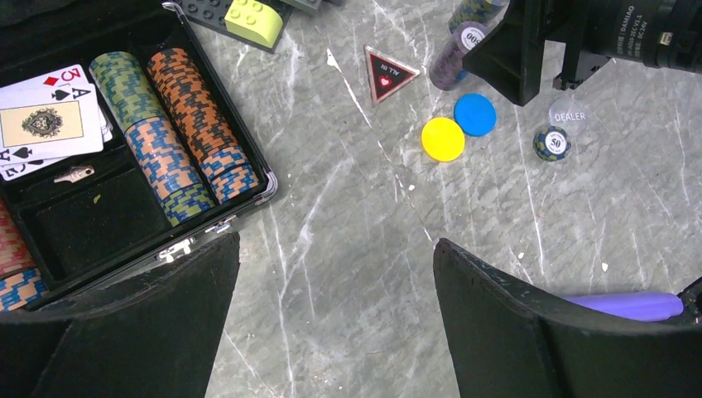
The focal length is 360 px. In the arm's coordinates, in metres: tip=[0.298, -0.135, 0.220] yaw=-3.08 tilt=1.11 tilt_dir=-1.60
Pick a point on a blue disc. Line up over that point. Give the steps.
Blue disc: pixel (473, 111)
Where the gripper would land: (307, 264)
Error right in the picture ≈ 0.181 m
Error up in the picture ≈ 0.170 m
Picture right, in the arm's axes = (cos(yaw), sin(yaw)) = (cos(-3.08), sin(-3.08)) = (-0.998, -0.062)
Picture up, in the arm's axes = (-sin(yaw), cos(yaw)) = (0.062, -0.998)
Move = error right * picture right + error up * picture up = 0.181 * (-0.998, -0.062) + 0.170 * (0.062, -0.998) = (-0.170, -0.181) m
New position = tip + move = (0.298, -0.135) + (-0.170, -0.181) = (0.128, -0.316) m
Length of the move = sqrt((-0.170)^2 + (-0.181)^2) = 0.248 m
Lined up before the move (within 0.02 m)? 0.248 >= 0.02, so no
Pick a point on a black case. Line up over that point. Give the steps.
Black case: pixel (93, 238)
Where the gripper would land: (307, 264)
Error right in the picture ≈ -0.188 m
Error up in the picture ≈ 0.019 m
Picture right, in the arm's axes = (cos(yaw), sin(yaw)) = (cos(-3.08), sin(-3.08)) = (-0.998, -0.062)
Picture up, in the arm's axes = (-sin(yaw), cos(yaw)) = (0.062, -0.998)
Move = error right * picture right + error up * picture up = -0.188 * (-0.998, -0.062) + 0.019 * (0.062, -0.998) = (0.189, -0.007) m
New position = tip + move = (0.298, -0.135) + (0.189, -0.007) = (0.487, -0.142) m
Length of the move = sqrt(0.189^2 + (-0.007)^2) = 0.189 m
Lined up before the move (within 0.02 m)? 0.189 >= 0.02, so no
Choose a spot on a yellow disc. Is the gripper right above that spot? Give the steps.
Yellow disc: pixel (442, 133)
Where the gripper would land: (307, 264)
Error right in the picture ≈ 0.142 m
Error up in the picture ≈ 0.142 m
Picture right, in the arm's axes = (cos(yaw), sin(yaw)) = (cos(-3.08), sin(-3.08)) = (-0.998, -0.062)
Picture up, in the arm's axes = (-sin(yaw), cos(yaw)) = (0.062, -0.998)
Move = error right * picture right + error up * picture up = 0.142 * (-0.998, -0.062) + 0.142 * (0.062, -0.998) = (-0.133, -0.151) m
New position = tip + move = (0.298, -0.135) + (-0.133, -0.151) = (0.165, -0.286) m
Length of the move = sqrt((-0.133)^2 + (-0.151)^2) = 0.201 m
Lined up (within 0.02 m)? 0.201 >= 0.02, so no
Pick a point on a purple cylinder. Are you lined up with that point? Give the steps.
Purple cylinder: pixel (447, 74)
Where the gripper would land: (307, 264)
Error right in the picture ≈ 0.139 m
Error up in the picture ≈ 0.198 m
Picture right, in the arm's axes = (cos(yaw), sin(yaw)) = (cos(-3.08), sin(-3.08)) = (-0.998, -0.062)
Picture up, in the arm's axes = (-sin(yaw), cos(yaw)) = (0.062, -0.998)
Move = error right * picture right + error up * picture up = 0.139 * (-0.998, -0.062) + 0.198 * (0.062, -0.998) = (-0.126, -0.206) m
New position = tip + move = (0.298, -0.135) + (-0.126, -0.206) = (0.172, -0.341) m
Length of the move = sqrt((-0.126)^2 + (-0.206)^2) = 0.241 m
Lined up (within 0.02 m)? 0.241 >= 0.02, so no
